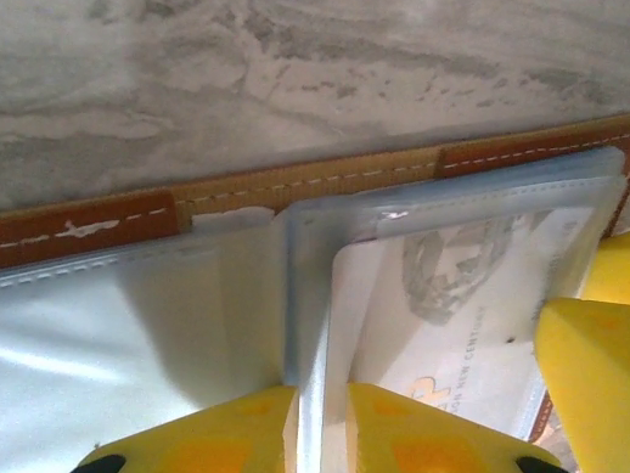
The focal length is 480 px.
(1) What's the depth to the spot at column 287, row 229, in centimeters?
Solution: Seen from the camera, the spot at column 287, row 229 lies at a depth of 7.6 centimeters.
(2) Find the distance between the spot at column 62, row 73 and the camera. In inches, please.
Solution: The spot at column 62, row 73 lies at roughly 2.2 inches from the camera.
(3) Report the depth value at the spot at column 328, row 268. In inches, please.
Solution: The estimated depth of the spot at column 328, row 268 from the camera is 3.1 inches.
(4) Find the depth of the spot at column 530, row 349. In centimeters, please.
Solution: In camera coordinates, the spot at column 530, row 349 has a depth of 11.2 centimeters.
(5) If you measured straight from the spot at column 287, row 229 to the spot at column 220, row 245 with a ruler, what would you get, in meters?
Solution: From the spot at column 287, row 229 to the spot at column 220, row 245 it is 0.011 meters.
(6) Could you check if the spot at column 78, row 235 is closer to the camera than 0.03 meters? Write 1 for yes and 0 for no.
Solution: 0
